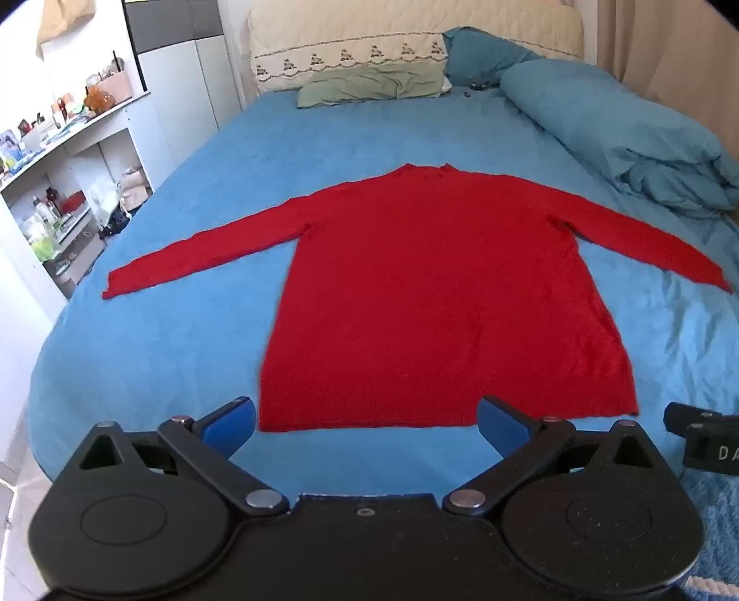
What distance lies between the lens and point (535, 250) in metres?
0.46

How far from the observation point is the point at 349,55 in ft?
4.32

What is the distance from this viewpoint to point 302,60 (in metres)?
1.34

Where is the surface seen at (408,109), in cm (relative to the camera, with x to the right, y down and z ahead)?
(14.1, -73.6, 103.1)

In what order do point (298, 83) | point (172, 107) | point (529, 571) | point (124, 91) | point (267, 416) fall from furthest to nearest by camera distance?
1. point (298, 83)
2. point (172, 107)
3. point (124, 91)
4. point (267, 416)
5. point (529, 571)

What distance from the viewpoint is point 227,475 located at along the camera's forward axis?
68mm

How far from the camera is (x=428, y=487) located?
0.27 metres

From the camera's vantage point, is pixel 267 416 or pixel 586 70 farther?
pixel 586 70

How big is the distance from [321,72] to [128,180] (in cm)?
100.2

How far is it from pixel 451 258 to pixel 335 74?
1251 millimetres

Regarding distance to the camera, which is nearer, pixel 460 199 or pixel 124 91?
pixel 460 199

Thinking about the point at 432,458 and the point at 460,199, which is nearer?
the point at 432,458

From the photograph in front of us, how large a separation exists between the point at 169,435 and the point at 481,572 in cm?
8.4

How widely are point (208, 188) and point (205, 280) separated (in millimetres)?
375

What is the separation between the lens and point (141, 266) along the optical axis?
531 millimetres

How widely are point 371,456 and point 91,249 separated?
1.30 meters

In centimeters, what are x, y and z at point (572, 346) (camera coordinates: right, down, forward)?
(23.7, 3.1, 34.4)

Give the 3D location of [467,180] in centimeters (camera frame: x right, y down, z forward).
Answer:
(19.4, -27.0, 60.8)

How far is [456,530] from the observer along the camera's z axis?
52 mm

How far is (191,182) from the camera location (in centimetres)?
77.0

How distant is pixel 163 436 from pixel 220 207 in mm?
679

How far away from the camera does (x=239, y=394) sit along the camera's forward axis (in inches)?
13.71

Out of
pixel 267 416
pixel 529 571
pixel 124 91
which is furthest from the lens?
pixel 124 91
